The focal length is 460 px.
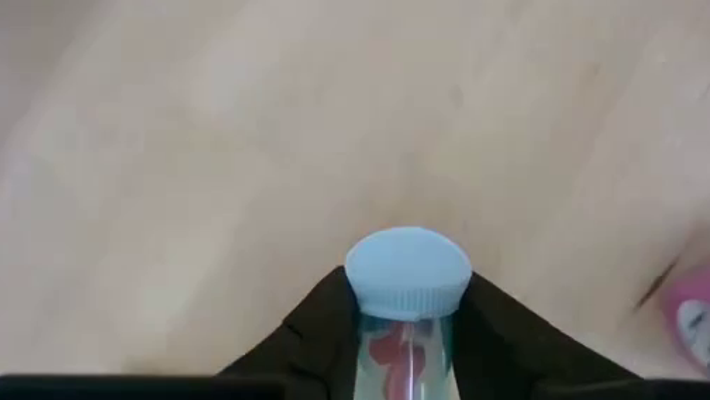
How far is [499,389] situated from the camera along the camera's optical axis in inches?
2.75

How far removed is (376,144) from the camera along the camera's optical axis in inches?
8.15

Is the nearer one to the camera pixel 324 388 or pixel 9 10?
pixel 324 388

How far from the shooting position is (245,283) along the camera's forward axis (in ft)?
0.651

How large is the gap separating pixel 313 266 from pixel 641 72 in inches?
7.17

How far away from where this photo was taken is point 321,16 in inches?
8.21

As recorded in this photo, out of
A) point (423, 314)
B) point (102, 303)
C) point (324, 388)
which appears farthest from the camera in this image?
point (102, 303)

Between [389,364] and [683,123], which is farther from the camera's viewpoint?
[683,123]

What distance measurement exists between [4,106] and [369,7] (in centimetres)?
16.7

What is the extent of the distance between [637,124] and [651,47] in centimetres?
3.9

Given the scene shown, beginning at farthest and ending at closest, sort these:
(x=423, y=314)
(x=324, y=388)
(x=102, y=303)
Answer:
(x=102, y=303), (x=423, y=314), (x=324, y=388)

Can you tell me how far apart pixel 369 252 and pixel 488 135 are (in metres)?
0.138

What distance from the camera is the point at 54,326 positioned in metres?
0.191

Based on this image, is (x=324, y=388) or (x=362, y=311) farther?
(x=362, y=311)

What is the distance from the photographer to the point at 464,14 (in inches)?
8.44

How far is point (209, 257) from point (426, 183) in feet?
0.334

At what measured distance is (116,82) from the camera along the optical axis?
0.199 m

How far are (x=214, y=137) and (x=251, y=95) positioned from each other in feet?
0.082

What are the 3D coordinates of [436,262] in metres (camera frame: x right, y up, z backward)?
(0.016, -0.012, -0.090)

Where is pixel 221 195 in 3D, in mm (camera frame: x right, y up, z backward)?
(-59, 2, -200)

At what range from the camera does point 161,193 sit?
0.649 feet

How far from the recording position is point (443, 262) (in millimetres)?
91

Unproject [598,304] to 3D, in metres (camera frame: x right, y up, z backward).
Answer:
(0.113, -0.049, -0.211)
